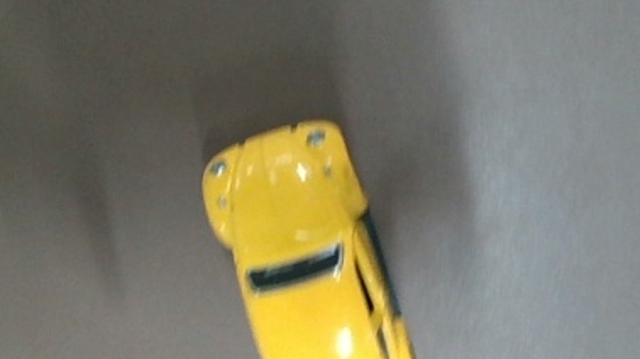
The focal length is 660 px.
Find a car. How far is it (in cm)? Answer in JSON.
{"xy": [308, 283], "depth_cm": 18.4}
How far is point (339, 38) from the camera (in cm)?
20.1
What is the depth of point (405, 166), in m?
0.208
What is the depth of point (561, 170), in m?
0.203
